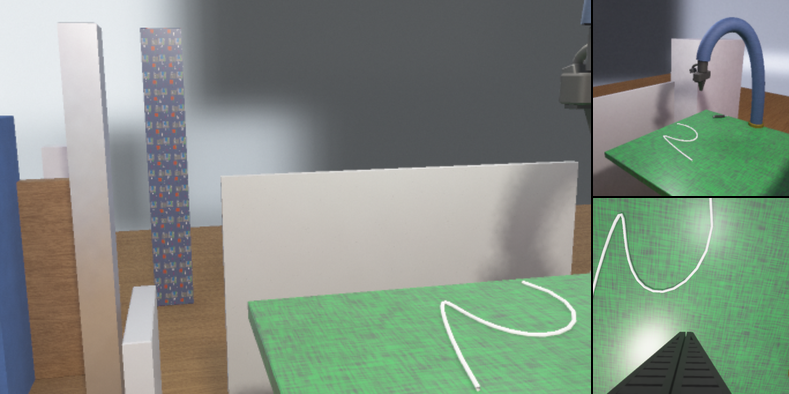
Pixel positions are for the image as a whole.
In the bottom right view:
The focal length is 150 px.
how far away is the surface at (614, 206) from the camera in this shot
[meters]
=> about 0.298 meters
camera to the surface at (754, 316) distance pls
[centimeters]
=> about 33.7 centimeters
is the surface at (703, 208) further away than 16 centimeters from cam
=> yes
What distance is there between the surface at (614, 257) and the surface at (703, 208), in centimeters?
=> about 20.8 centimeters
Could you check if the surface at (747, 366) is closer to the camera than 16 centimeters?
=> no
